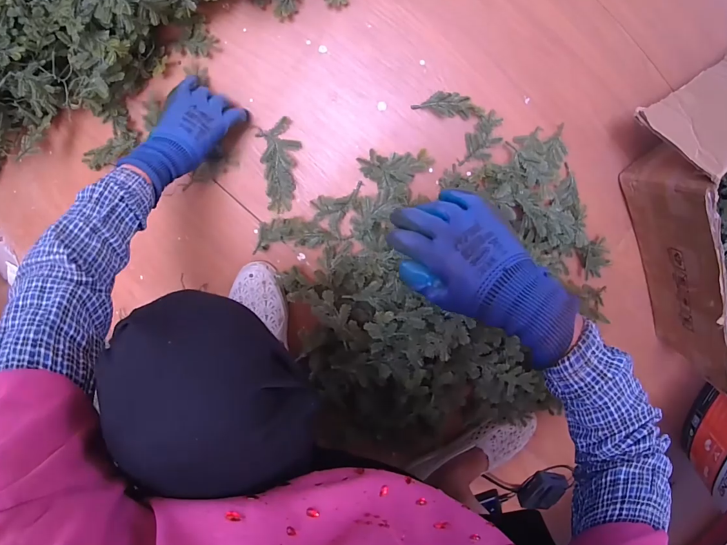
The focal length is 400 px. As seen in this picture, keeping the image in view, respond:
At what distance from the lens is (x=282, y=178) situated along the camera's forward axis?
51.2 cm

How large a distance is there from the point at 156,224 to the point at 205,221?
9.2cm

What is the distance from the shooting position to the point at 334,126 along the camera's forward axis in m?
0.504

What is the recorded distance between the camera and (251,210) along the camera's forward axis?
534 mm

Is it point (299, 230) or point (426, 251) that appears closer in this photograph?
point (426, 251)

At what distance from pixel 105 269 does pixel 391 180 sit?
13.44 inches

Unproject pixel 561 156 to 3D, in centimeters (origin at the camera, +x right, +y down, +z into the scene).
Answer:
(28.1, -15.0, 48.9)

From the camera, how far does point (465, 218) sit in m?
0.328

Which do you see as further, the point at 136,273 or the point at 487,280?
the point at 136,273

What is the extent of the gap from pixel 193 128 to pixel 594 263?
56.6 cm

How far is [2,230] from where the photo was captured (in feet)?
1.938

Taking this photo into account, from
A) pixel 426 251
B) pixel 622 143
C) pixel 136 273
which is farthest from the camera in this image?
pixel 136 273

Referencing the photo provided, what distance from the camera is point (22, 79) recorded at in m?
0.359

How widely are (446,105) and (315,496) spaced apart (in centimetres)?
45.4

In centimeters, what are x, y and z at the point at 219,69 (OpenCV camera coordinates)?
(-19.9, -28.9, 48.5)

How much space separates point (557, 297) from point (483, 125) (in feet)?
0.902

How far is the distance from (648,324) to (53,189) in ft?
3.591

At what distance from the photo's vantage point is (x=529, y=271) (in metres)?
0.299

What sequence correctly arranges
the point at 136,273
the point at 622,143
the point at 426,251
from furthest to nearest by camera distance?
the point at 136,273 > the point at 622,143 > the point at 426,251

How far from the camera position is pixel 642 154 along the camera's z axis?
471 millimetres

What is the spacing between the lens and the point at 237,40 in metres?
0.474

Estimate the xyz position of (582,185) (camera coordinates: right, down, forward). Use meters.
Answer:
(0.320, -0.113, 0.501)

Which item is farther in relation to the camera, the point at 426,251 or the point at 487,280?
the point at 426,251
